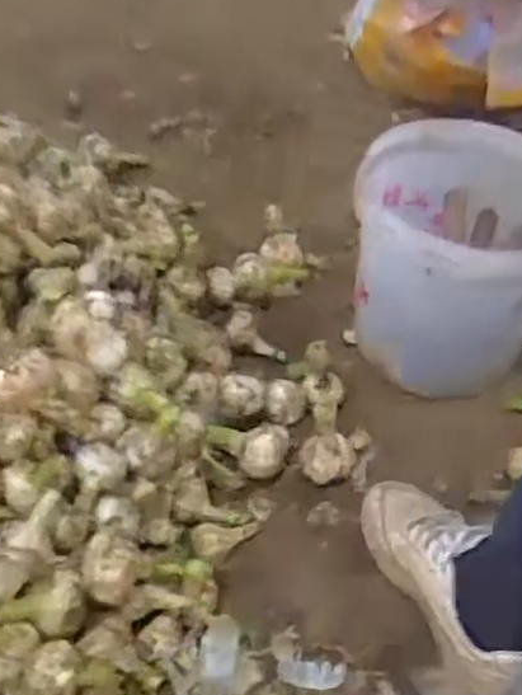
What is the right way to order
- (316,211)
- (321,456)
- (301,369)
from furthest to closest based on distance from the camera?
(316,211)
(301,369)
(321,456)

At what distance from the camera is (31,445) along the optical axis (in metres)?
0.735

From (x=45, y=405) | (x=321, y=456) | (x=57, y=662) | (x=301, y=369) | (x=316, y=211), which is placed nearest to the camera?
(x=57, y=662)

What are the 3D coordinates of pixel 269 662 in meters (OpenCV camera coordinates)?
(0.007, 0.283, 0.701)

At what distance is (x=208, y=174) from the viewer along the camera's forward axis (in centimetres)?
123.8

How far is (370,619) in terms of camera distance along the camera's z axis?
72.3 cm

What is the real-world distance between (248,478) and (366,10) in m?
0.698

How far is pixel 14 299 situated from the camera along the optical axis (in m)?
0.854

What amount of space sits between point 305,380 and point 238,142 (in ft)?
1.456

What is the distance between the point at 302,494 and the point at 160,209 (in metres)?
0.440

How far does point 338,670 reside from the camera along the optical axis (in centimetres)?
68.5

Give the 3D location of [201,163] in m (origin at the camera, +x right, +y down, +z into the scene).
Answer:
(-0.082, -0.264, 1.231)

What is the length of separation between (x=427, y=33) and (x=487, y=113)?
0.156 metres

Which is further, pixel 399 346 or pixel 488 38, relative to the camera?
pixel 488 38

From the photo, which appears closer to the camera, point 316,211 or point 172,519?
point 172,519

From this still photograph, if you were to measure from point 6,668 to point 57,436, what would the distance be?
0.211 meters

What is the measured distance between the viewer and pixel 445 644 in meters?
0.667

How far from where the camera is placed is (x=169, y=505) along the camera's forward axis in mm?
830

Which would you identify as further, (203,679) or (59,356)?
(59,356)

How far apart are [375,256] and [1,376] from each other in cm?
35.8

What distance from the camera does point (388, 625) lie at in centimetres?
73.4

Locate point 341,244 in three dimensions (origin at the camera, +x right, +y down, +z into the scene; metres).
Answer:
(0.110, -0.137, 1.106)

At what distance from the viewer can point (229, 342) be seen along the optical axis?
98.0 cm
